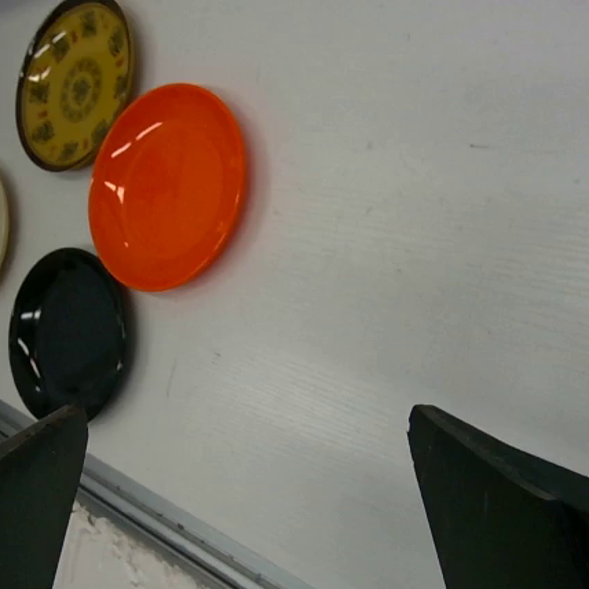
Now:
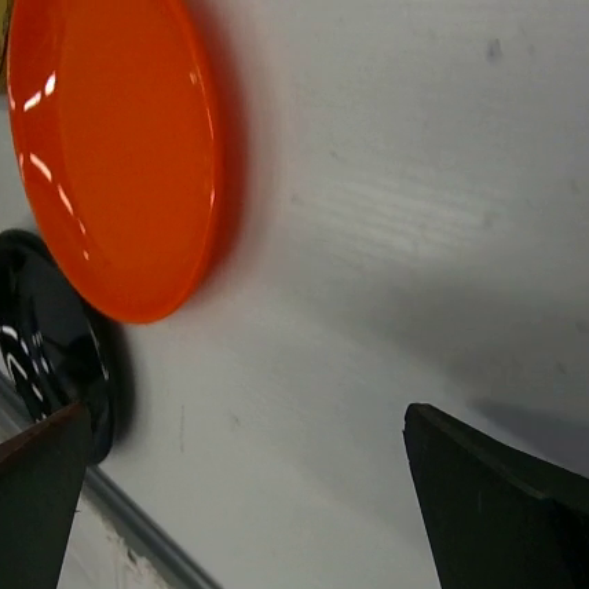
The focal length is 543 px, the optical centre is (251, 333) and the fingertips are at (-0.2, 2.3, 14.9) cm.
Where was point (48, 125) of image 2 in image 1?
[127, 165]
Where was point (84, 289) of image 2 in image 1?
[117, 271]
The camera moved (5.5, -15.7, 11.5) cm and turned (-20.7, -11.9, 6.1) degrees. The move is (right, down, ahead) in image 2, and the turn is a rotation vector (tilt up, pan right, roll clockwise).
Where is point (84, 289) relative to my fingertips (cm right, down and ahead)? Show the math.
In image 1: (117, 271)
Lens distortion: small
Corrected for the turn = (117, 271) rotated by (20.7, 11.9, -6.1) degrees = (208, 70)
Parallax in y = 70 - 289 = -219 px
Pixels from centre = 70 - 333 = -263 px
Depth = (focal length * move down - pixels from centre * move ahead) / parallax = (543 * (-15.7) - (-263) * 11.5) / (-219) = (-8525.1 - (-3024.5)) / (-219) = -5500.6 / (-219) = 25.1 cm
Right of the camera = (x - centre x) * depth / focal length = (84 - 251) * 25.1 / 543 = -7.7 cm
Down from the camera = (y - centre y) * depth / focal length = (289 - 333) * 25.1 / 543 = -2.0 cm
From the fingertips = (right, down, depth) - fingertips = (-7.7, -2.0, 25.1) - (-0.2, 2.3, 14.9) = (-7.5, -4.3, 10.2) cm
Between the fingers? no
